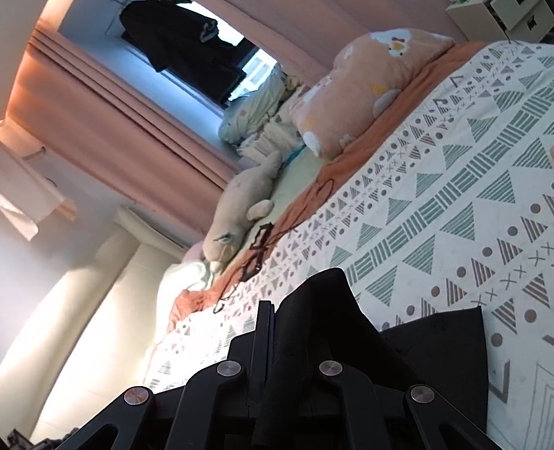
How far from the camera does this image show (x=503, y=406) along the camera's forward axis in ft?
0.59

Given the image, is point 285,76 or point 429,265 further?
point 285,76

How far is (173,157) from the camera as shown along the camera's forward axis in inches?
65.53

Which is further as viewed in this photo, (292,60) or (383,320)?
(292,60)

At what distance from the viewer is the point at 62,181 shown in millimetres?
1739

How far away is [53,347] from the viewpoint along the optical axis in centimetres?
101.4

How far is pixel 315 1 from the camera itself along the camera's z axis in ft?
3.89

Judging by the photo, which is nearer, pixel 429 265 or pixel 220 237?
pixel 429 265

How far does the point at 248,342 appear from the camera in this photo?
3.86 inches

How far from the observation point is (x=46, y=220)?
1475 mm

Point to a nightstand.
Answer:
[508, 5]

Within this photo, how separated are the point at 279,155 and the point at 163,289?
96.5cm

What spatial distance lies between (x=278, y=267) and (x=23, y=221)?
140.0cm

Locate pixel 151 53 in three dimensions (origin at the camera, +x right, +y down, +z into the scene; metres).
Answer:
(-0.820, -1.131, 1.603)

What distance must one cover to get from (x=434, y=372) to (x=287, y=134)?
59.28 inches

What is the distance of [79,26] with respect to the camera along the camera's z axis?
141.6 centimetres

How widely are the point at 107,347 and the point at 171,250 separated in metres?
0.85

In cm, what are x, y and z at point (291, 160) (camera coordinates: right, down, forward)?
(7.5, -34.1, 155.0)
